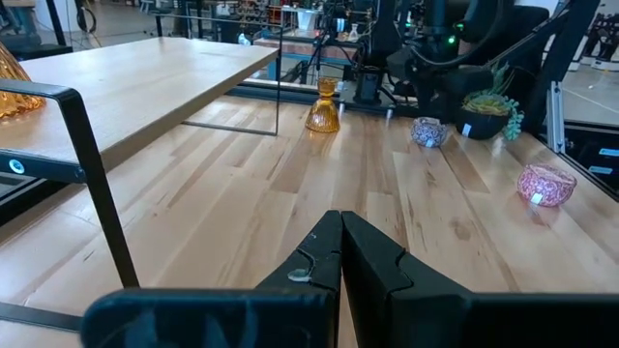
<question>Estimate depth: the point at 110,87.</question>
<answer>Somewhere near 264 mm.</answer>
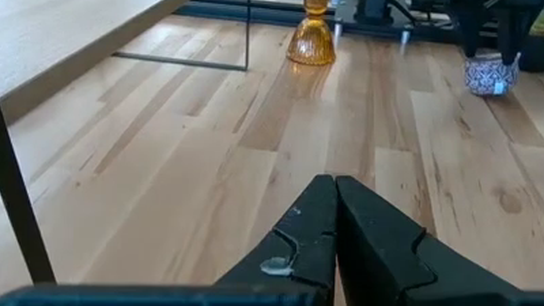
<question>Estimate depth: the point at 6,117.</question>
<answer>Somewhere near 173 mm.</answer>
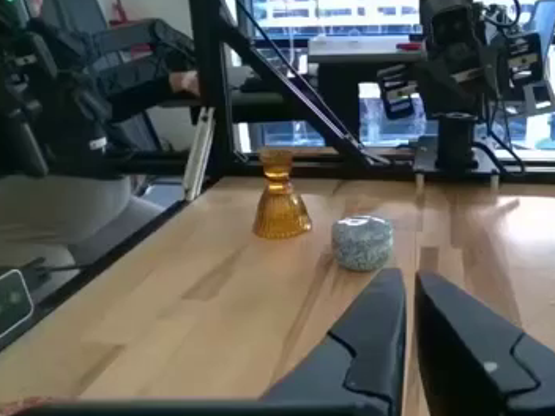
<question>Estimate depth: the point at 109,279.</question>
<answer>Somewhere near 534 mm.</answer>
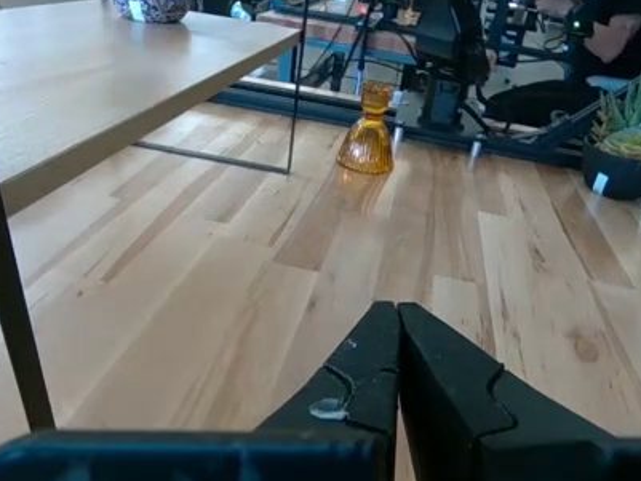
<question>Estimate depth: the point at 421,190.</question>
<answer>Somewhere near 603 mm.</answer>
